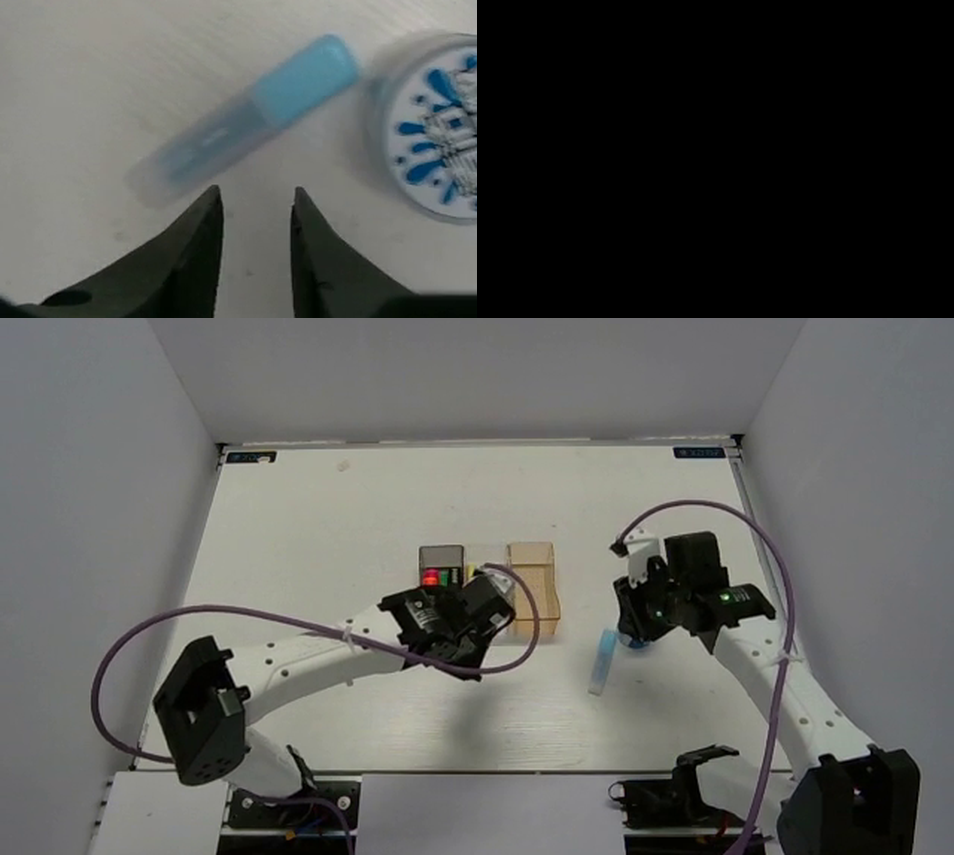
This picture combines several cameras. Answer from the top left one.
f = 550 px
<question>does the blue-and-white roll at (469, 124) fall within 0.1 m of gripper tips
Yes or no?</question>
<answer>yes</answer>
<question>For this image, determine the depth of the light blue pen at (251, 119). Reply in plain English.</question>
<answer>The light blue pen at (251, 119) appears at a camera distance of 0.239 m.</answer>
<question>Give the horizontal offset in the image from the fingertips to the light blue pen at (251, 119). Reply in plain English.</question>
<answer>The lateral shift required before the jaws line up with the light blue pen at (251, 119) is 0.006 m to the left.</answer>
